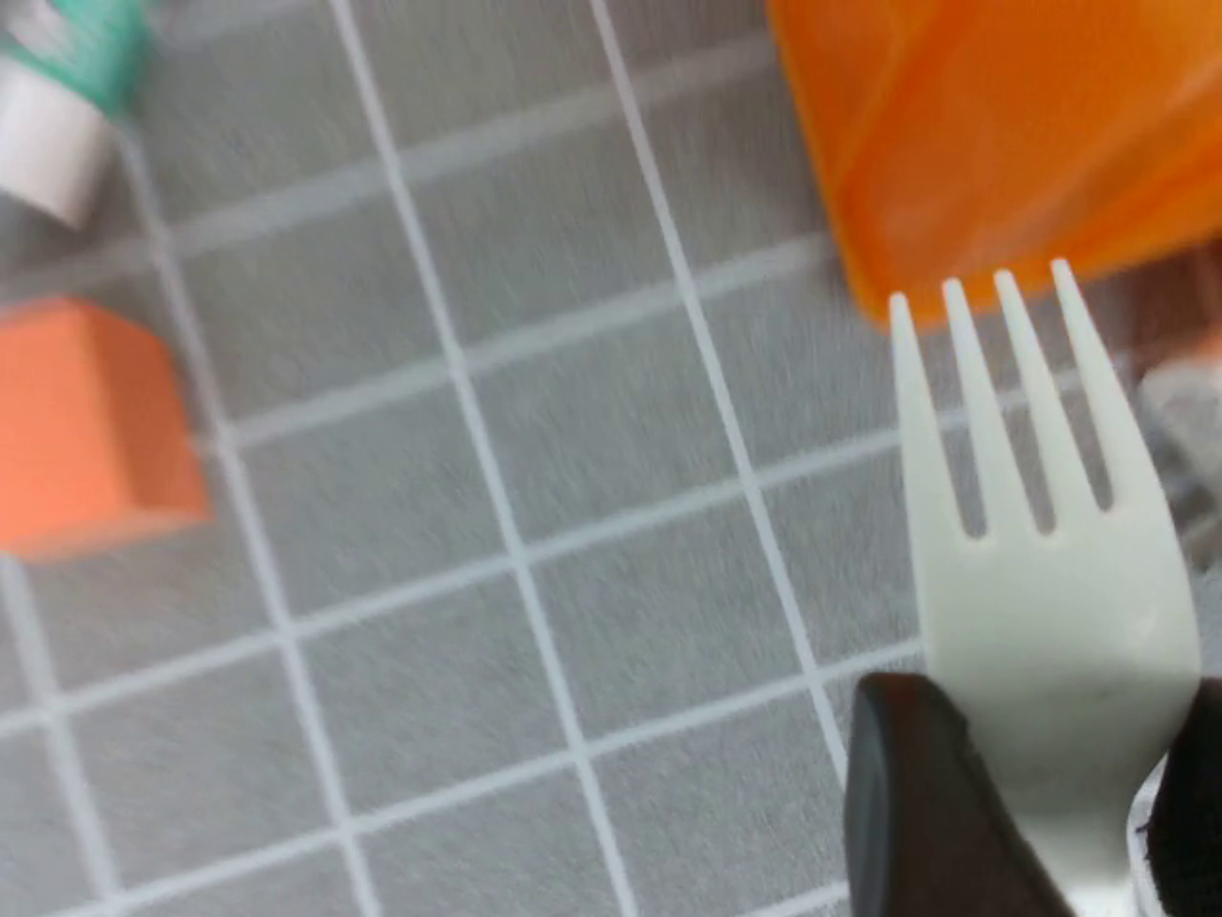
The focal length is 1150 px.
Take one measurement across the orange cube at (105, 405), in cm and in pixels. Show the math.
Real span ≈ 4.7 cm
Edge pixels: (105, 312), (105, 545)
Span in pixels = 545 - 312 = 233 px
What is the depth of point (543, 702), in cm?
23.7
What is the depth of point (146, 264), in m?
0.24
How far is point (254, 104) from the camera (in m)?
0.24
